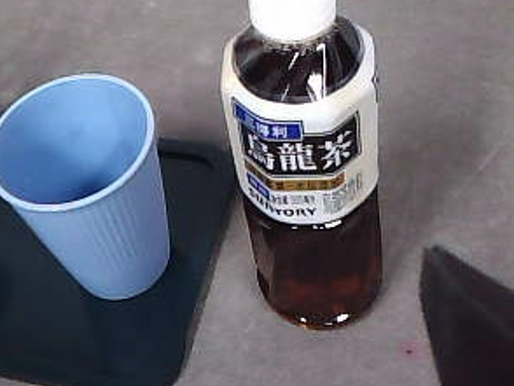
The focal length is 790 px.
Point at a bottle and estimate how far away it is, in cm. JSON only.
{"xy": [298, 70], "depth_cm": 28.3}
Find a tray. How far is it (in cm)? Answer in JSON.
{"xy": [14, 317], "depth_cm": 42.9}
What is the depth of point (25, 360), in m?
0.412
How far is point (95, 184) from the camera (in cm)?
44.2
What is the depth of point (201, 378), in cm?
39.5
